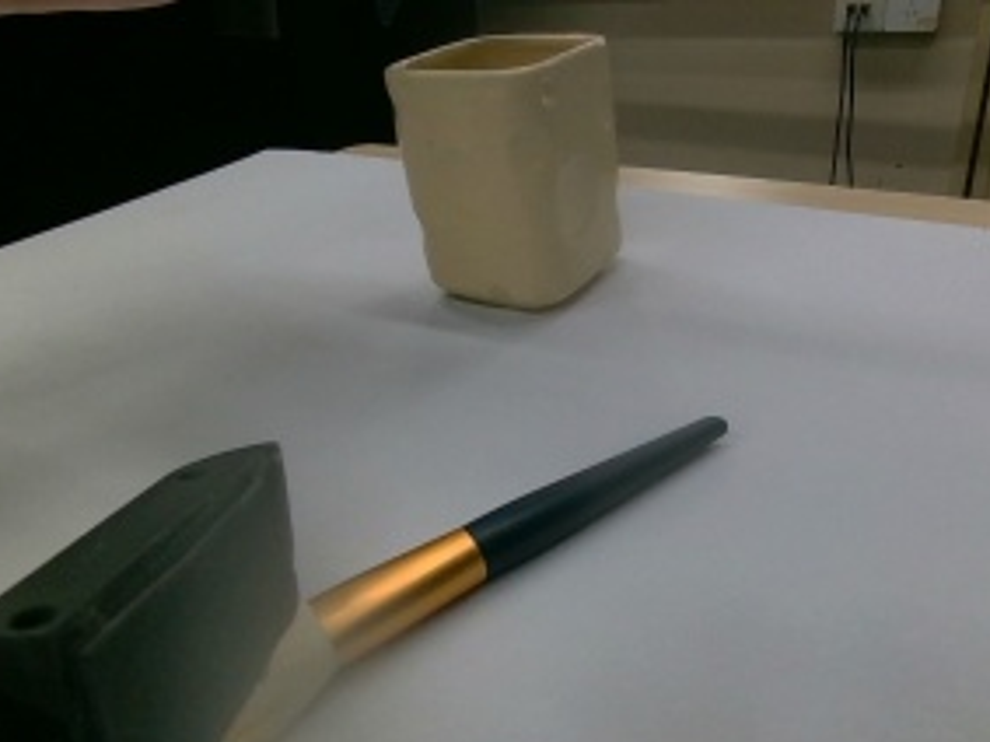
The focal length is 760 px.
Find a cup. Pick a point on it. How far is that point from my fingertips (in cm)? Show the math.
Where the fingertips would meet: at (650, 462), depth: about 11.2 cm
Cup: at (505, 127), depth: about 30.9 cm
Ahead = object depth - fingertip depth = 30.9 - 11.2 = 19.7 cm
Right of the fingertips: about -4.3 cm
Down from the fingertips: about -12.4 cm
Distance = sqrt(ahead^2 + right^2 + down^2) = sqrt(19.7^2 + (-4.3)^2 + (-12.4)^2) = 23.7 cm
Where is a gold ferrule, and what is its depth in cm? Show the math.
Location: (383, 603)
Opposite edges: (326, 633), (482, 554)
Size in pixels = sqrt((482 - 326)^2 + (633 - 554)^2) = 175 px
Physical size: about 4.6 cm
Distance = focal length * physical size / size in pixels = 760 * 4.6 / 175 = 20.0 cm
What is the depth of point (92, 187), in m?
0.878
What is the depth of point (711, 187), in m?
0.546
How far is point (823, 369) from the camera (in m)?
0.300
